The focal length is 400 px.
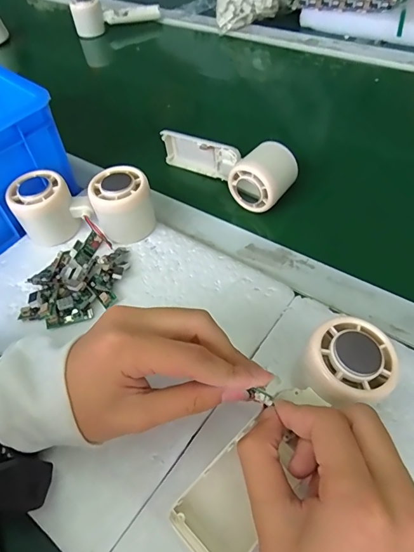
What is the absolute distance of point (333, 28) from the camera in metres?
0.672

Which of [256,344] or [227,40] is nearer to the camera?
[256,344]

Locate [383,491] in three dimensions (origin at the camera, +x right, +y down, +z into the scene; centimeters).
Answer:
(7.6, 9.3, 17.4)

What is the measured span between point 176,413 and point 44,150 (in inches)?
11.79

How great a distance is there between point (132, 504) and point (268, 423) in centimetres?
11.6

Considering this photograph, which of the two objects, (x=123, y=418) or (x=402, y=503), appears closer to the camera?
(x=402, y=503)

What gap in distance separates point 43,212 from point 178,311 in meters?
0.205

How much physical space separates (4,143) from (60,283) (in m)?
0.138

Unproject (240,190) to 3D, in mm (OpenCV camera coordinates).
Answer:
(35, -91, 428)

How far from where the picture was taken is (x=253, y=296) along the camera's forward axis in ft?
1.149

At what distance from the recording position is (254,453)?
207mm

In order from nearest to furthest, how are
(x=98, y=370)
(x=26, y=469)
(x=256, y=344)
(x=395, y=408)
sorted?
(x=98, y=370)
(x=26, y=469)
(x=395, y=408)
(x=256, y=344)

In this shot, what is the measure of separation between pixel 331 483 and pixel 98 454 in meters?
0.169

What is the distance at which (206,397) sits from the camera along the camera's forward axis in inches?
9.37

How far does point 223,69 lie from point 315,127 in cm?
49.1

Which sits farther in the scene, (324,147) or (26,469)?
(324,147)

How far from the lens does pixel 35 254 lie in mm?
400

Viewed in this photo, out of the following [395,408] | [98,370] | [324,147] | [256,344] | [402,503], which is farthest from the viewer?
[324,147]

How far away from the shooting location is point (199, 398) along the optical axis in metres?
0.237

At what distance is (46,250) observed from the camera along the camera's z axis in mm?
400

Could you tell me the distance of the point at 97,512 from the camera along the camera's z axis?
0.259 meters

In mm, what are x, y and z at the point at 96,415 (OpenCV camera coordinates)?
(-63, 79, 228)

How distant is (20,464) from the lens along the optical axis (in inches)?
9.69
